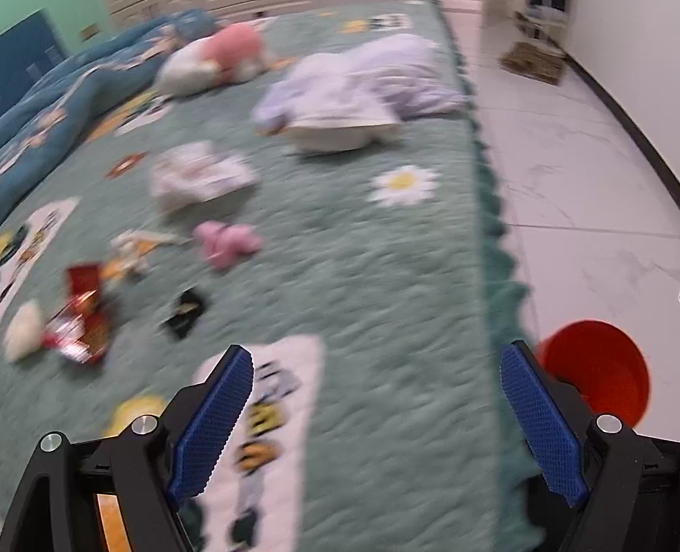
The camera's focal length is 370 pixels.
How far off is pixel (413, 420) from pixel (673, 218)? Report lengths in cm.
Approx. 143 cm
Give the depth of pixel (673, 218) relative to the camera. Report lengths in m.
Approx. 0.94 m
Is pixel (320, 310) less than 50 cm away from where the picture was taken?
Yes
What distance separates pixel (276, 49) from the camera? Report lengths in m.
Approx. 0.83 m
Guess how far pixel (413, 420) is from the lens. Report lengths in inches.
Approx. 9 in
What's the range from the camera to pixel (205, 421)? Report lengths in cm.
Approx. 8 cm
